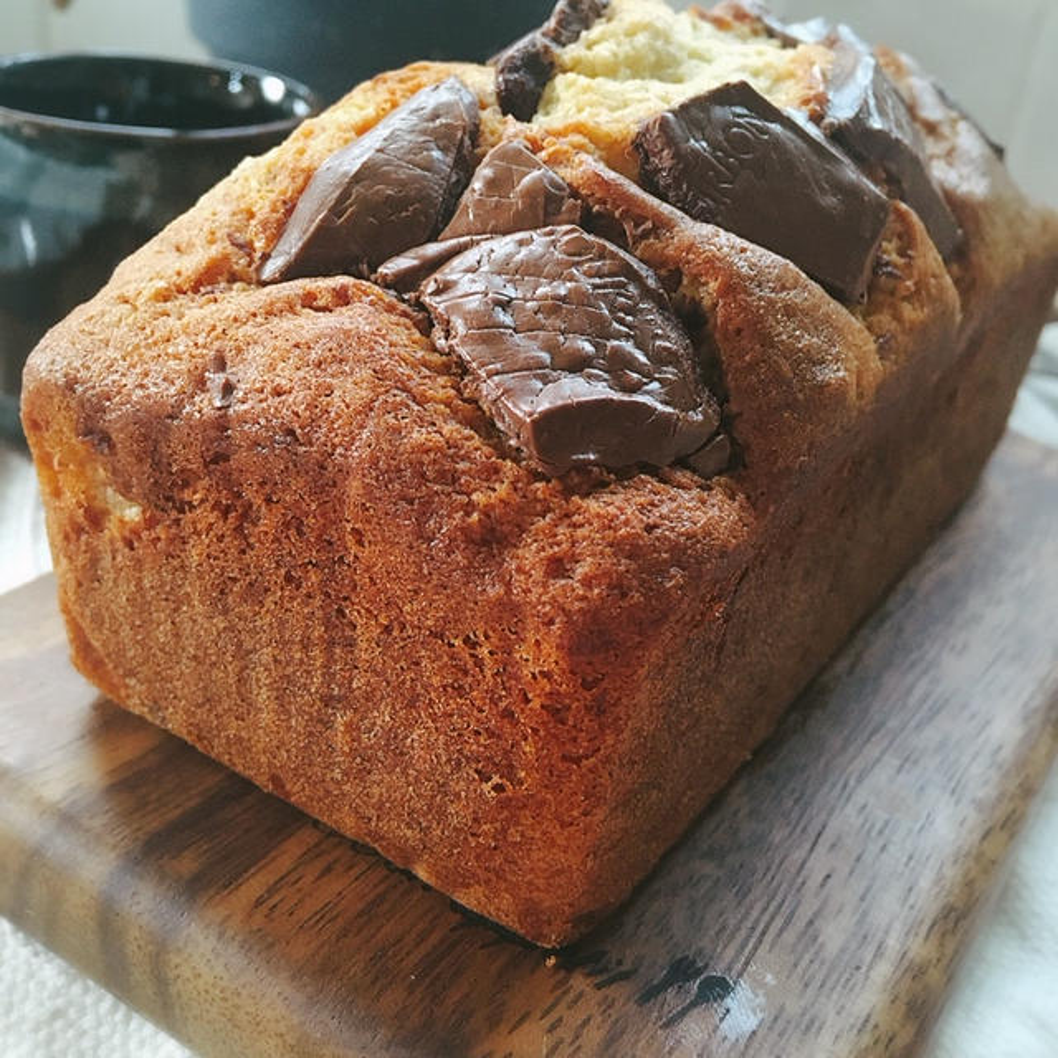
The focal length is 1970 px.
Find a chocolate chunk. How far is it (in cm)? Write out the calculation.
Position in the image: (571, 351)
Edges: (448, 262), (700, 447)
Size in the image = √((700 - 448)² + (447 - 262)²) = 313 px
Real size ≈ 3.9 cm
Depth = focal length · real size / size in the image = 1970 · 3.9 / 313 = 24.5 cm
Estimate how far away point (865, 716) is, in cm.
31.5
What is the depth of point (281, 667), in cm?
26.7
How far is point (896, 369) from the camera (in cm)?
28.9
